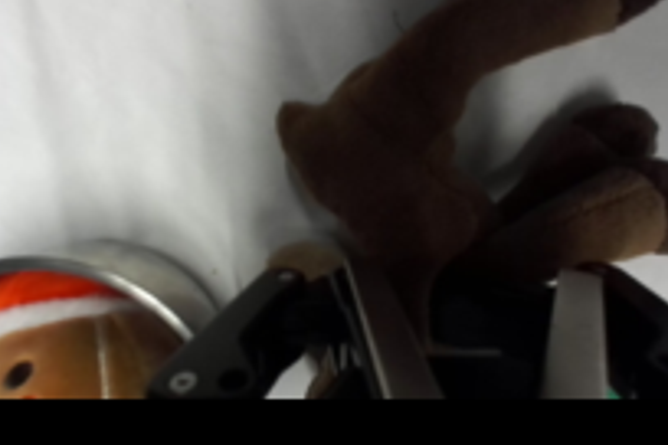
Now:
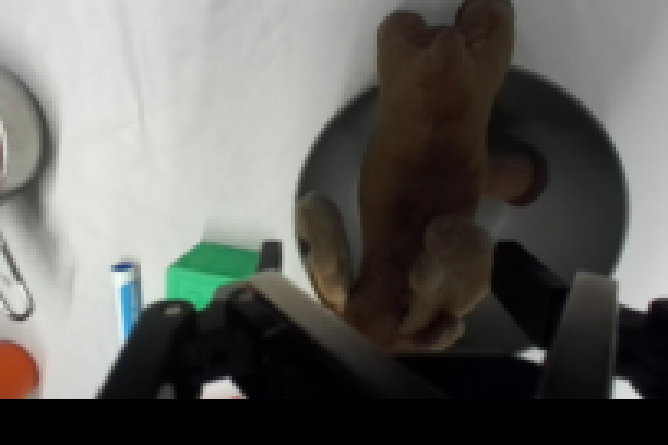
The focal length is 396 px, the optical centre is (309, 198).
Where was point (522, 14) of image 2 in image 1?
out of view
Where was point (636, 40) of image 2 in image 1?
out of view
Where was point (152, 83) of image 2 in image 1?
hidden
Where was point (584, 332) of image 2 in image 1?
on the gripper
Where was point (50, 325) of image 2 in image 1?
out of view
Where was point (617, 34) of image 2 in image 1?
out of view
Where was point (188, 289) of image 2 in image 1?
out of view
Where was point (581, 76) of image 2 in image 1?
out of view
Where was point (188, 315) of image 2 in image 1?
on the gripper
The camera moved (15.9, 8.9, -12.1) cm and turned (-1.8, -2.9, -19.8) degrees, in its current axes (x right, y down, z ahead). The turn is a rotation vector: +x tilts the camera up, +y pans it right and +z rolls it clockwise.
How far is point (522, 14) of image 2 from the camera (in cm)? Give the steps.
In image 1: out of view, so can't triangulate
Depth ≈ 24.4 cm
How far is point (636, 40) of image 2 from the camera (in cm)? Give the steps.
In image 1: out of view, so can't triangulate
Depth ≈ 23.8 cm
